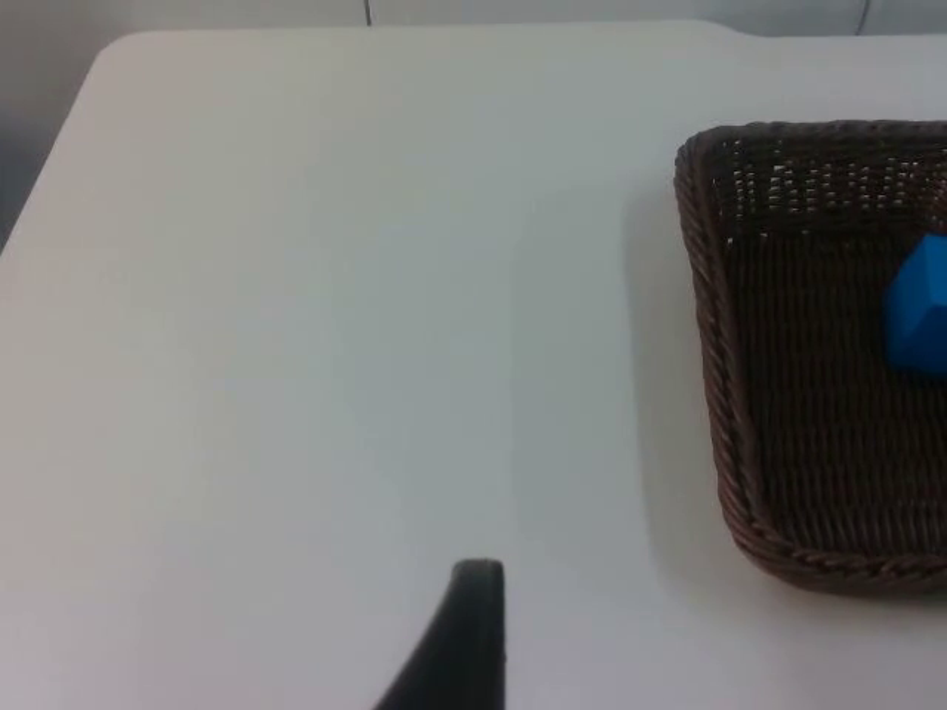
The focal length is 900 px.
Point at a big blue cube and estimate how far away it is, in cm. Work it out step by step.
Location: (919, 302)
Endpoints: (915, 247), (915, 370)
Size in the image = 370 - 247 = 123 px
Physical size ~ 6.4 cm
Depth = focal length * physical size / size in the image = 900 * 6.4 / 123 = 46.8 cm
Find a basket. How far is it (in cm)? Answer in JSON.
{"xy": [712, 340], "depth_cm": 43.1}
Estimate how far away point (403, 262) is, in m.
0.565
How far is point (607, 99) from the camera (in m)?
0.669
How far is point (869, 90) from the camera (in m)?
0.669
